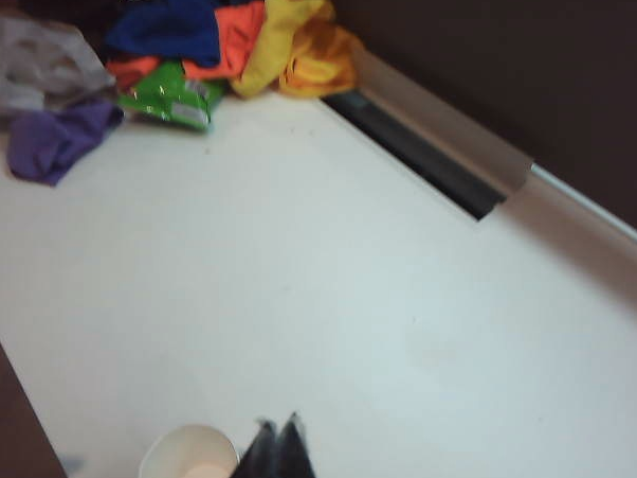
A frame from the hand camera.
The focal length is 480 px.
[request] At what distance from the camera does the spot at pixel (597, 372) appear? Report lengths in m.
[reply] It's 0.533 m away.
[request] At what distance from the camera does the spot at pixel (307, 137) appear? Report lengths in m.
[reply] It's 0.763 m away.
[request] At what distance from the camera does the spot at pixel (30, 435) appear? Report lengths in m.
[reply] It's 0.484 m away.
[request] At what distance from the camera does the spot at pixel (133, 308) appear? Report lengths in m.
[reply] It's 0.574 m away.
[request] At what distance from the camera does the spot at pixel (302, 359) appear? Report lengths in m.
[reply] It's 0.538 m away.
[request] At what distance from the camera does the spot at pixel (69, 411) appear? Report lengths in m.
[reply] It's 0.501 m away.
